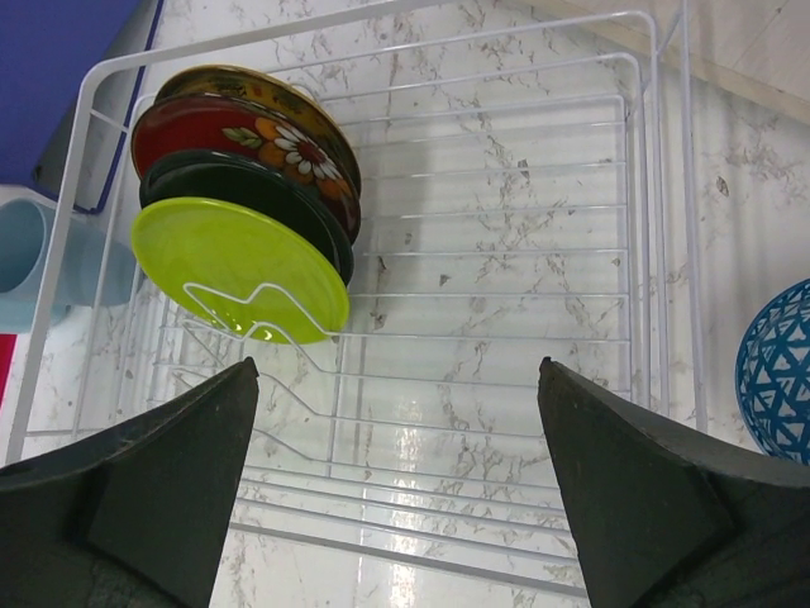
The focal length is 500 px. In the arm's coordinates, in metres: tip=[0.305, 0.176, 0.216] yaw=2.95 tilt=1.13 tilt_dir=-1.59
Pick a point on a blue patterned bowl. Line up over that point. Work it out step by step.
Blue patterned bowl: at (775, 348)
Going straight down, the gripper lands at: (501, 402)
Gap right in the picture ≈ 0.157 m
Gap up in the picture ≈ 0.025 m
Picture right, in the arm's axes = (cos(yaw), sin(yaw)) = (cos(2.95), sin(2.95)) = (-0.982, 0.190)
Picture up, in the arm's axes = (-sin(yaw), cos(yaw)) = (-0.190, -0.982)
Move = gap right * picture right + gap up * picture up = 0.157 * (-0.982, 0.190) + 0.025 * (-0.190, -0.982) = (-0.159, 0.005) m
Target = tip + move = (0.305, 0.176) + (-0.159, 0.005) = (0.146, 0.181) m
Distance to move = sqrt((-0.159)^2 + 0.005^2) = 0.159 m
Lined up already (within 0.02 m)? 0.159 >= 0.02, so no
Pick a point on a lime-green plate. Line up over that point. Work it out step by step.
Lime-green plate: at (225, 247)
Going straight down, the gripper lands at: (501, 402)
Gap right in the picture ≈ -0.146 m
Gap up in the picture ≈ 0.092 m
Picture right, in the arm's axes = (cos(yaw), sin(yaw)) = (cos(2.95), sin(2.95)) = (-0.982, 0.190)
Picture up, in the arm's axes = (-sin(yaw), cos(yaw)) = (-0.190, -0.982)
Move = gap right * picture right + gap up * picture up = -0.146 * (-0.982, 0.190) + 0.092 * (-0.190, -0.982) = (0.126, -0.118) m
Target = tip + move = (0.305, 0.176) + (0.126, -0.118) = (0.431, 0.058) m
Distance to move = sqrt(0.126^2 + (-0.118)^2) = 0.173 m
Lined up already (within 0.02 m)? 0.173 >= 0.02, so no
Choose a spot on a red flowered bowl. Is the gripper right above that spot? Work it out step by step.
Red flowered bowl: at (206, 120)
Going straight down, the gripper lands at: (501, 402)
Gap right in the picture ≈ -0.144 m
Gap up in the picture ≈ 0.161 m
Picture right, in the arm's axes = (cos(yaw), sin(yaw)) = (cos(2.95), sin(2.95)) = (-0.982, 0.190)
Picture up, in the arm's axes = (-sin(yaw), cos(yaw)) = (-0.190, -0.982)
Move = gap right * picture right + gap up * picture up = -0.144 * (-0.982, 0.190) + 0.161 * (-0.190, -0.982) = (0.111, -0.185) m
Target = tip + move = (0.305, 0.176) + (0.111, -0.185) = (0.416, -0.009) m
Distance to move = sqrt(0.111^2 + (-0.185)^2) = 0.216 m
Lined up (within 0.02 m)? 0.216 >= 0.02, so no
